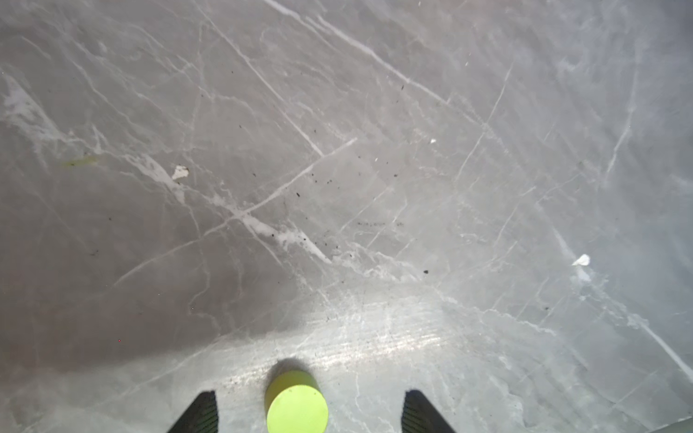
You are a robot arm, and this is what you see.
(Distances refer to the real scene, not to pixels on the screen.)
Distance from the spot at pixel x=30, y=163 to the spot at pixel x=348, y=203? Roughly 147mm.
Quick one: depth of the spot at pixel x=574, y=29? Roughly 219mm.
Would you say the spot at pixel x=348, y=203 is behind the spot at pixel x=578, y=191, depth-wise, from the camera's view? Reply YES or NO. NO.
